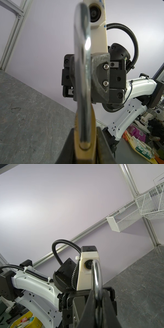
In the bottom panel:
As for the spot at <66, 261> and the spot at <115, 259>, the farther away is the spot at <115, 259>.
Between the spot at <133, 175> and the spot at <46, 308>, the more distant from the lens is the spot at <133, 175>.
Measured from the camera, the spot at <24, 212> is 68cm away.
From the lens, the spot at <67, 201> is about 66cm away.
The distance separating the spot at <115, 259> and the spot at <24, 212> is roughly 72cm.
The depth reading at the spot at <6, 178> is 65cm.
